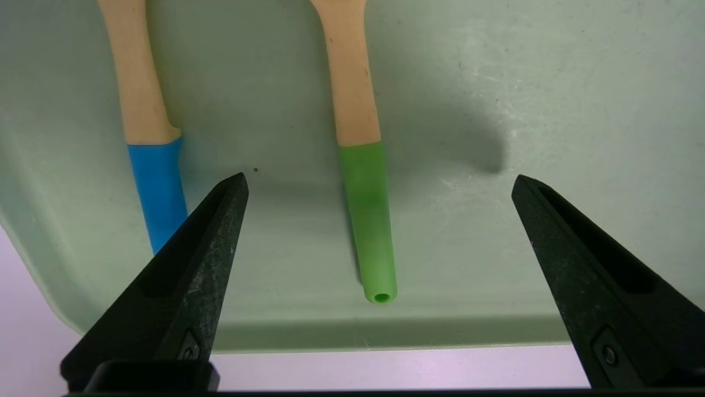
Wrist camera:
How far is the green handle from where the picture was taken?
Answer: Roughly 0.117 m from the viewpoint.
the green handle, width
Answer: I'd put it at 0.014 m.
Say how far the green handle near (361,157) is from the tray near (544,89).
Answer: The distance is about 0.067 m.
